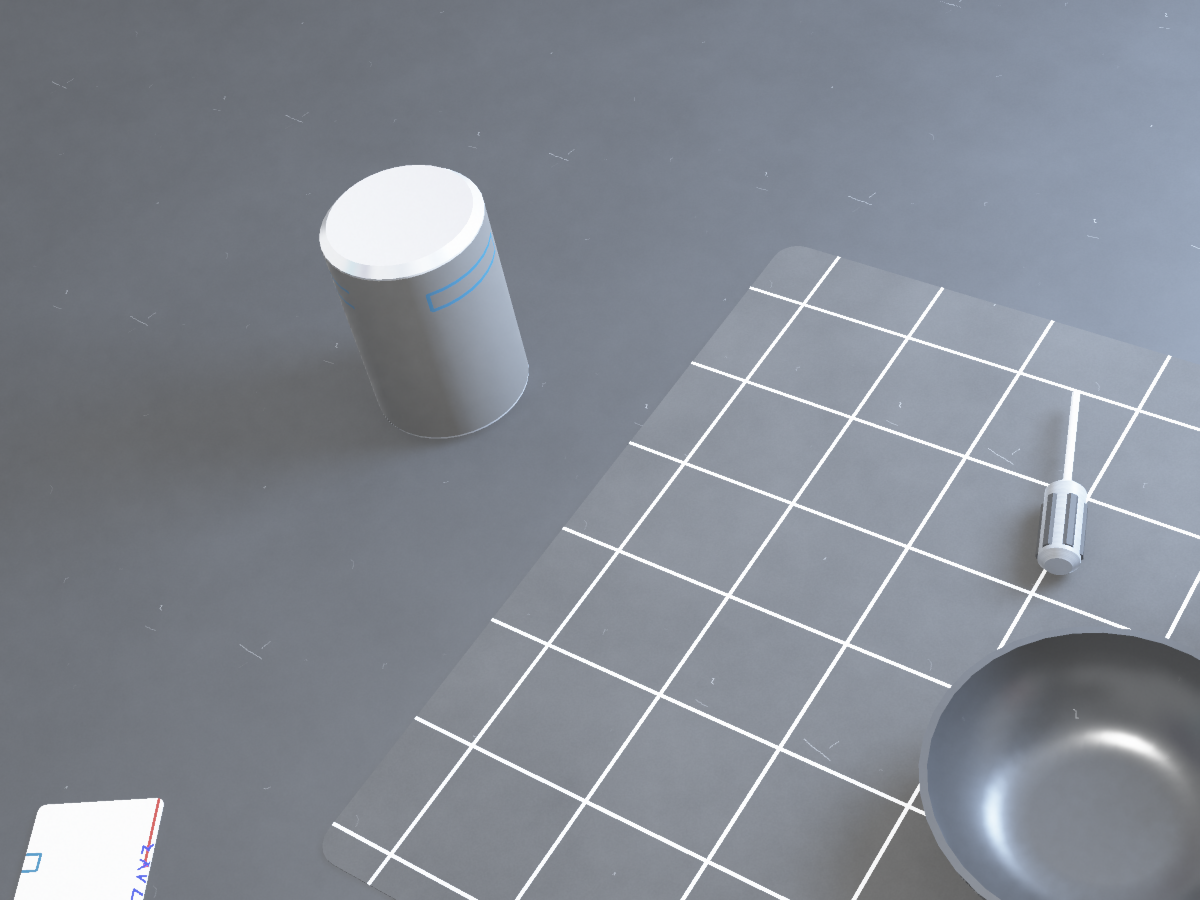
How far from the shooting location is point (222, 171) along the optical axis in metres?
1.013

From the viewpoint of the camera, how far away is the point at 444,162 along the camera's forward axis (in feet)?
3.235

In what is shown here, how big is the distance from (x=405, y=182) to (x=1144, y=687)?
1.241 ft

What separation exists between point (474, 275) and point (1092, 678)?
1.010 ft

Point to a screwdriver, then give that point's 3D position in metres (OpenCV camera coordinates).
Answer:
[1063,513], at (0.189, 0.026, 0.737)

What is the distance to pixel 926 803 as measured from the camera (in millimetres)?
640

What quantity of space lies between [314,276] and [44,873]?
1.138ft

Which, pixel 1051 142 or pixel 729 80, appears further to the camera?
pixel 729 80

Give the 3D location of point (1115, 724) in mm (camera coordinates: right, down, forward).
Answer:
(194, 103, 681)

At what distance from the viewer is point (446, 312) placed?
786mm

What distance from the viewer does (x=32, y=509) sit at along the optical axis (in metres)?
0.860

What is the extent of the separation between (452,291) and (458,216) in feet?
0.107

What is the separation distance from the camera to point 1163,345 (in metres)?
0.813

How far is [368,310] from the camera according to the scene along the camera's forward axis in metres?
0.786

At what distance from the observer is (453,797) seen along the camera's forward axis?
71.5cm

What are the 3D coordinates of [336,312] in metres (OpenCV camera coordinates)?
(-0.134, -0.070, 0.919)

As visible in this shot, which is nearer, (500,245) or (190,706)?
(190,706)

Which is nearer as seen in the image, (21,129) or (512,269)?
(512,269)
